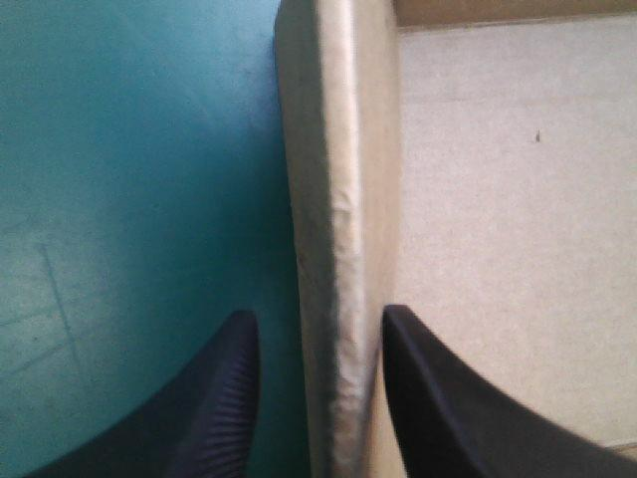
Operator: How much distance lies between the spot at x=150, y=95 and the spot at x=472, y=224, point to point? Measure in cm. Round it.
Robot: 13 cm
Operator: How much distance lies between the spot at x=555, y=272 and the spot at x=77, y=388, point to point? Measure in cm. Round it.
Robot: 19 cm
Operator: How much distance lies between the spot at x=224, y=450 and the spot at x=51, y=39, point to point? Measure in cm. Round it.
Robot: 15 cm
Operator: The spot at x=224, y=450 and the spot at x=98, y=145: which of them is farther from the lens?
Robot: the spot at x=98, y=145
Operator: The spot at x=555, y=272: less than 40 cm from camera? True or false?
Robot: true
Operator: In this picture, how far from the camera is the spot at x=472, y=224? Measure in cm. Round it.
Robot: 18 cm
